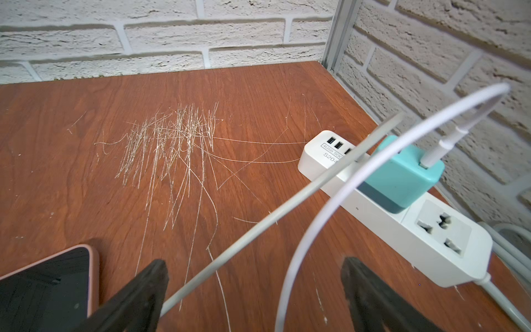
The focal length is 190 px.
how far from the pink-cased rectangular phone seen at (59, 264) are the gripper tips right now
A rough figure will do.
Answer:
About 17 centimeters.
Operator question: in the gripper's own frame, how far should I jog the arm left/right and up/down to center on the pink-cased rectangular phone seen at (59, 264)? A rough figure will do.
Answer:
Left: 16 centimeters, down: 5 centimeters.
